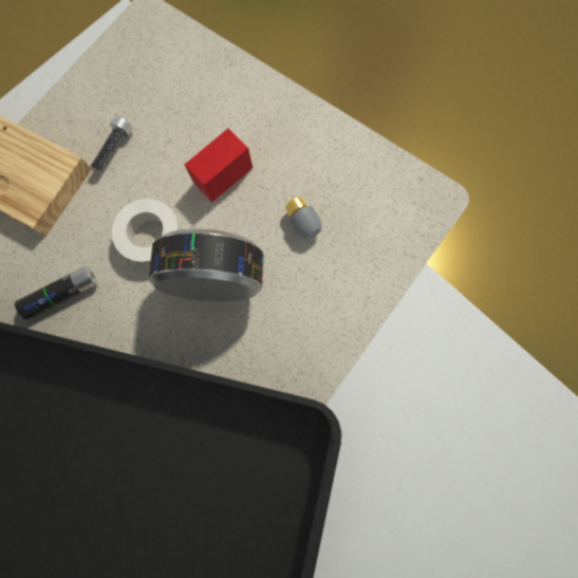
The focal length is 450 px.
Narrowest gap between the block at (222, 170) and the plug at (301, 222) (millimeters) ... 51
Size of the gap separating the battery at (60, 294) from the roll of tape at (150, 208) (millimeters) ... 30
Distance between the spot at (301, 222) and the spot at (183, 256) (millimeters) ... 112
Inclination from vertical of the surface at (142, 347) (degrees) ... 90
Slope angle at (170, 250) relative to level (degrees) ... 25
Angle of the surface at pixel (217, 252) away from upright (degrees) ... 70
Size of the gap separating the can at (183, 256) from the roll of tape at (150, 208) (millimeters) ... 8
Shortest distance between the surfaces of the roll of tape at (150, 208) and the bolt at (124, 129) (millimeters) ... 49
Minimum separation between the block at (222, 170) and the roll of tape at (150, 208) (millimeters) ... 32
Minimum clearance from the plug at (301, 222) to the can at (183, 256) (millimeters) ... 41
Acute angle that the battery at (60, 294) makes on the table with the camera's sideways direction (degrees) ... 28
